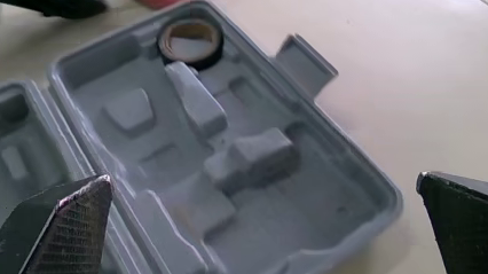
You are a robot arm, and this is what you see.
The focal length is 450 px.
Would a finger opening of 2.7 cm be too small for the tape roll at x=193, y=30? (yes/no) Yes
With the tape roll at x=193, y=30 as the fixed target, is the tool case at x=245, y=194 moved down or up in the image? Up
